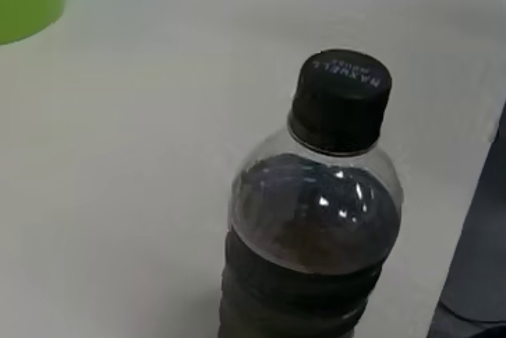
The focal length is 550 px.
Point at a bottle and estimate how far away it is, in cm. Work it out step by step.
Pixel: (310, 226)
Endpoints: (230, 218), (396, 236)
Span in pixels = √((396 − 230)² + (236 − 218)²) = 167 px
True span ≈ 6.5 cm
Depth = focal length × true span ÷ span in pixels = 550 × 6.5 ÷ 167 = 21.4 cm
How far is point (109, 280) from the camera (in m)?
0.350
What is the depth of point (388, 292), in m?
0.347
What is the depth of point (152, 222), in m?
0.383
